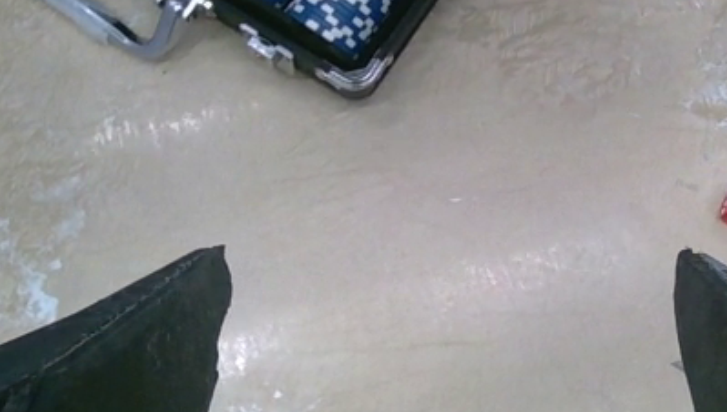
Which of the point at [113, 194] and the point at [695, 314] is the camera farther from? Use a full sentence.
From the camera's viewpoint, the farther of the point at [113, 194] and the point at [695, 314] is the point at [113, 194].
How much distance separates the camera from the point at [452, 236]? Use a full sentence.
The camera's distance to the point at [452, 236] comes out to 38.2 centimeters.
Report the depth value at the point at [687, 409]. Use a full sentence.
Along the camera's viewing axis, the point at [687, 409] is 36.4 centimeters out.
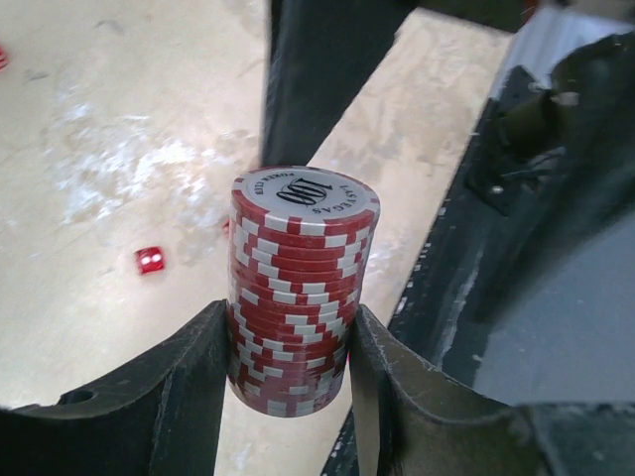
Which of the point at [516, 214] and the point at [143, 369] is the camera farther from? Use a full sentence.
From the camera's viewpoint, the farther of the point at [516, 214] and the point at [143, 369] is the point at [516, 214].
How much distance separates the camera from the point at [534, 124]? Use a full sentence.
The camera's distance to the point at [534, 124] comes out to 45.9 centimeters.
Report the depth value at the point at [417, 348]. Use a full sentence.
Along the camera's viewing axis, the point at [417, 348] is 40.2 centimeters out.
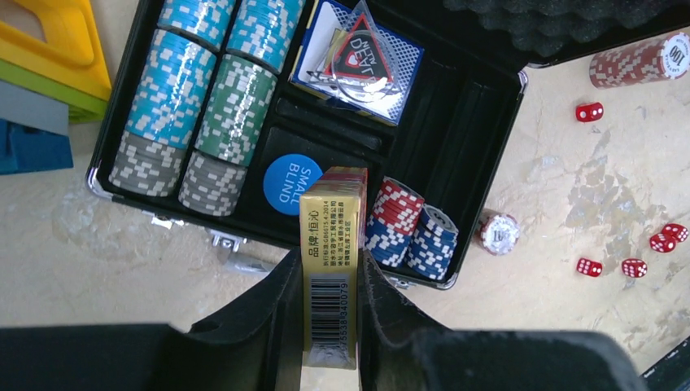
Which of the point at [293, 269] and the point at [363, 99] is the camera farther from? Use a full sentence.
From the camera's viewpoint, the farther of the point at [293, 269] and the point at [363, 99] is the point at [363, 99].
How much distance separates the camera from the point at [546, 20]? Use a full sentence.
The camera's distance to the point at [546, 20] comes out to 24.8 centimeters.
Report the depth value at the point at [447, 295]. Use a full sentence.
Along the camera's viewing axis, the point at [447, 295] is 35.9 centimeters out.
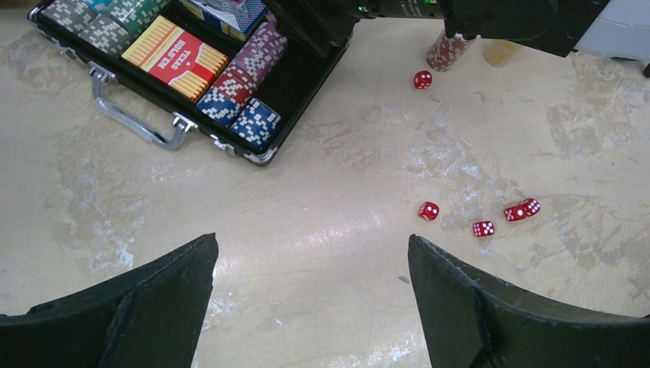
Which of the point at [317, 308] and the point at [559, 173] is the camera farther from? Use a full sentence.
From the camera's viewpoint, the farther of the point at [317, 308] and the point at [559, 173] is the point at [559, 173].
How much distance separates the camera from the point at [283, 91]? Use a full sentence.
The camera's distance to the point at [283, 91] comes out to 39.4 centimeters.
Report the depth value at the point at [155, 177]. Use a full sentence.
Along the camera's viewing axis, the point at [155, 177] is 36.0 centimeters out.
